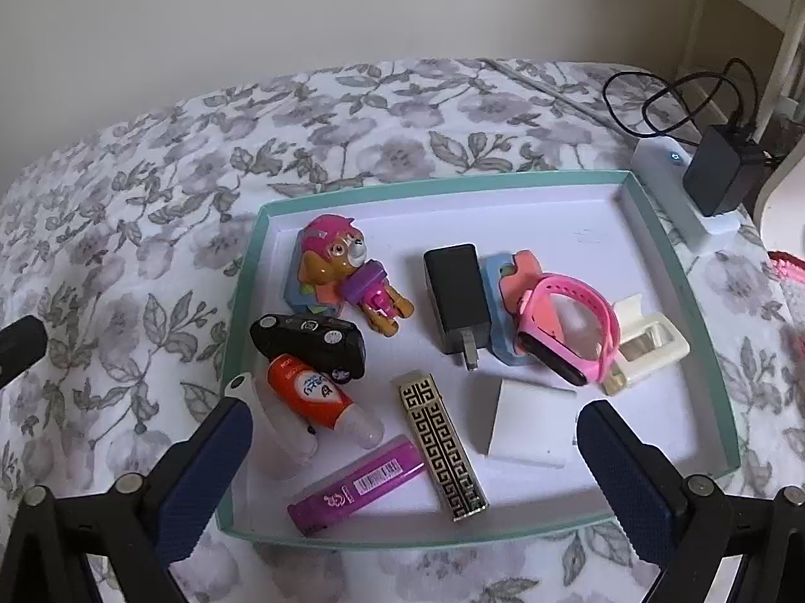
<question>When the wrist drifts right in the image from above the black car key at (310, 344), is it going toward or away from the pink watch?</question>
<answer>toward</answer>
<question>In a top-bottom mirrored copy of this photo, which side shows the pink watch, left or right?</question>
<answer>right</answer>
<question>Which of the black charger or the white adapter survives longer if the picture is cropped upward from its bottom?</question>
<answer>the black charger</answer>
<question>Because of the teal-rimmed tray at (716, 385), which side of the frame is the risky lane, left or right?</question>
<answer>right</answer>
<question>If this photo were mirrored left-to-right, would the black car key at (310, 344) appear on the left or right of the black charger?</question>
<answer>right</answer>
